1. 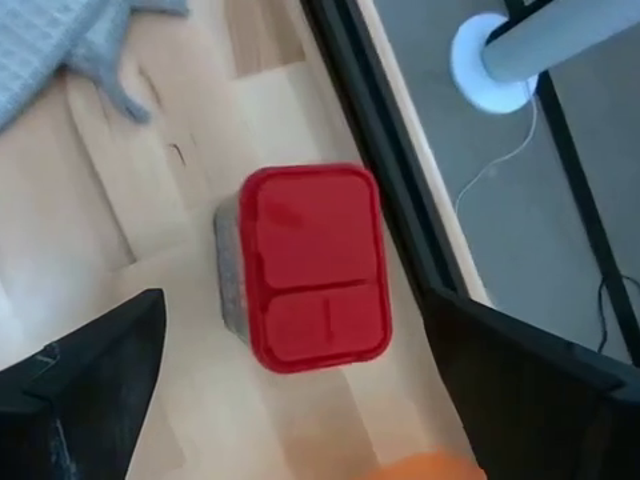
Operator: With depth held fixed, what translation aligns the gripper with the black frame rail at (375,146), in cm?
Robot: 4.7 centimetres right; 2.0 centimetres up
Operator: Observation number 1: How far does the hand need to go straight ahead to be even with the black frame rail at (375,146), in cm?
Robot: 13.6 centimetres
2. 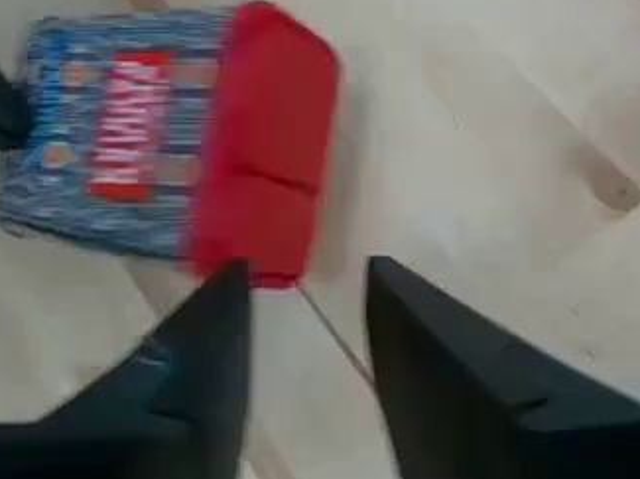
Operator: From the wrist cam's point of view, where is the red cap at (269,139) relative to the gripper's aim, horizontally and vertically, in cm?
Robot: 0.9 centimetres left; 1.0 centimetres up
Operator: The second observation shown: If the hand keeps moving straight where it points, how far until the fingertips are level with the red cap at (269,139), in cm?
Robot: 5.6 centimetres
